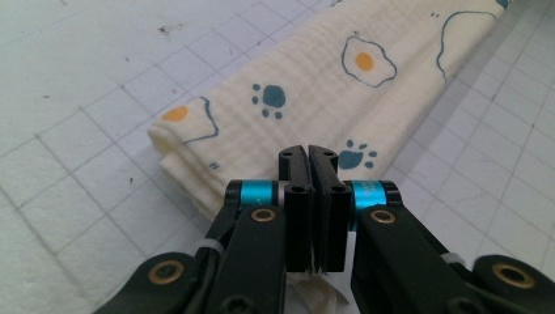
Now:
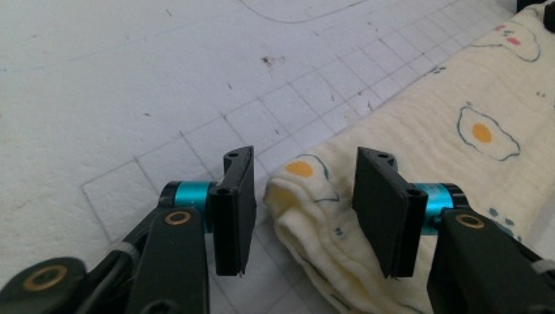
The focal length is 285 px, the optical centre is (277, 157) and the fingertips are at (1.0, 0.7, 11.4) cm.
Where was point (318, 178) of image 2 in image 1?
[192, 118]
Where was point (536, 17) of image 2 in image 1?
out of view
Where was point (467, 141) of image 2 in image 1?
[349, 72]
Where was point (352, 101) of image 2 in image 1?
[251, 51]
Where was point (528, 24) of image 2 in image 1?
out of view
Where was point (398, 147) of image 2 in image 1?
[285, 79]
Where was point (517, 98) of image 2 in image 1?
[410, 21]
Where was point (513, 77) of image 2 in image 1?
[408, 1]
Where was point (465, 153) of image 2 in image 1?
[345, 83]
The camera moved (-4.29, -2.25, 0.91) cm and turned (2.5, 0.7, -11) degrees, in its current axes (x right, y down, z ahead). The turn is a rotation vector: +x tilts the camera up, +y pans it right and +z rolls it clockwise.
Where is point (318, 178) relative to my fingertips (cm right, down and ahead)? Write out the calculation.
In image 1: (192, 118)
Lens distortion: small
With the camera's turn undone = (192, 118) rotated by (-2.5, -0.7, 11) degrees = (197, 115)
Parallax in x = 197 - 318 = -121 px
Pixels from centre = 197 - 277 = -80 px
Depth = (focal length * move right - pixels from centre * move ahead) / parallax = (285 * (-4.29) - (-80) * 0.91) / (-121) = (-1222.65 - (-72.8)) / (-121) = -1149.85 / (-121) = 9.5 cm
Right of the camera = (x - centre x) * depth / focal length = (318 - 277) * 9.5 / 285 = 1.4 cm
Down from the camera = (y - centre y) * depth / focal length = (178 - 157) * 9.5 / 285 = 0.7 cm
From the fingertips = (right, down, depth) - fingertips = (1.4, 0.7, 9.5) - (1.0, 0.7, 11.4) = (0.4, 0.0, -1.9) cm
Would the fingertips close on that exact spot? yes
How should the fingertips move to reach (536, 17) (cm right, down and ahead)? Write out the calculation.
In image 1: out of view, so can't triangulate
Depth by eye ~ 20.2 cm
Right of the camera = (x - centre x) * depth / focal length = (536 - 277) * 20.2 / 285 = 18.4 cm
Down from the camera = (y - centre y) * depth / focal length = (17 - 157) * 20.2 / 285 = -9.9 cm
From the fingertips = (right, down, depth) - fingertips = (18.4, -9.9, 20.2) - (1.0, 0.7, 11.4) = (17.4, -10.6, 8.8) cm
Would the fingertips close on that exact spot? no
